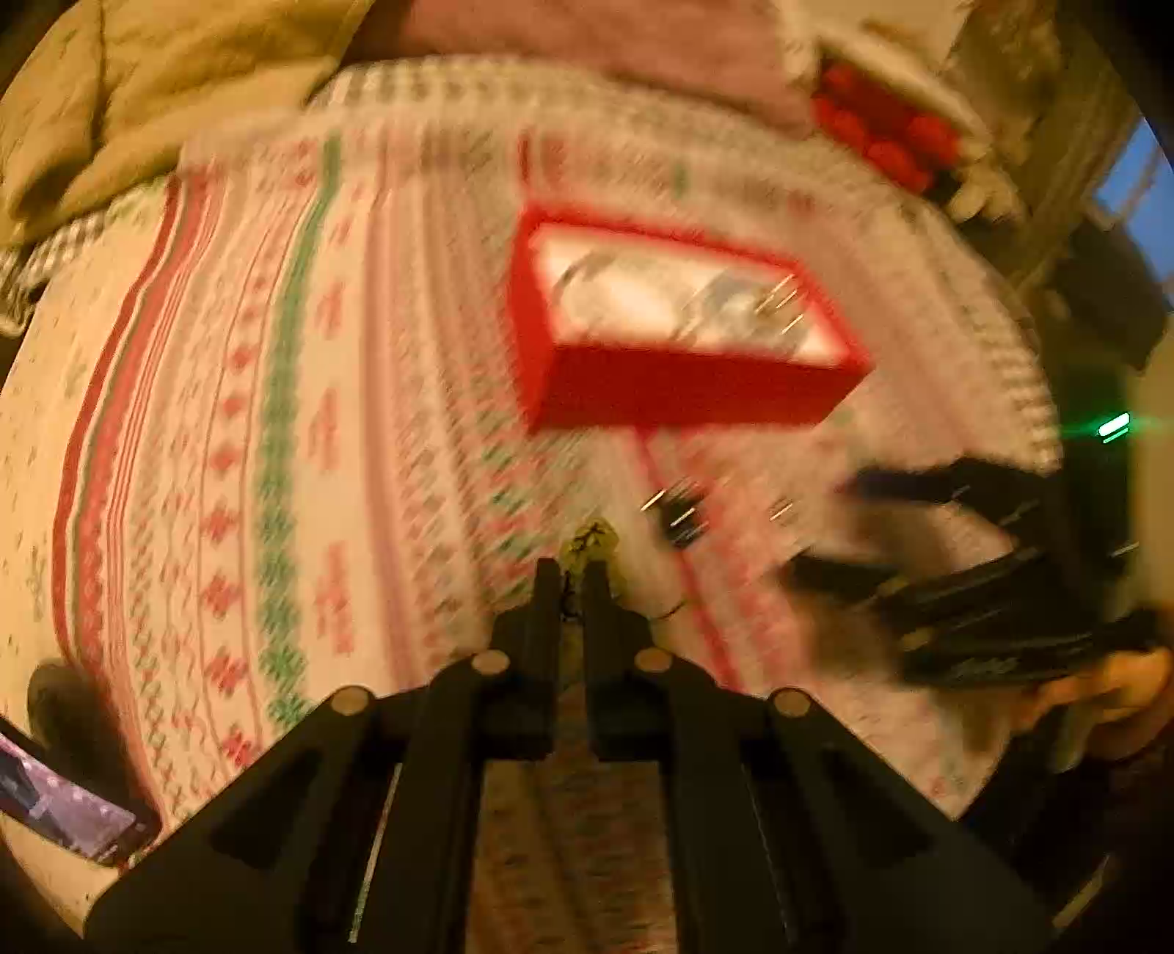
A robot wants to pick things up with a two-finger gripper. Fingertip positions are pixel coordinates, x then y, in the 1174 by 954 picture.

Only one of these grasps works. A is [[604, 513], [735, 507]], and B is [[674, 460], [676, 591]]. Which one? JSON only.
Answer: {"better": "A", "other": "blocked"}

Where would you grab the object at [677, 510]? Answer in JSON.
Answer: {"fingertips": [[616, 547], [726, 499]]}

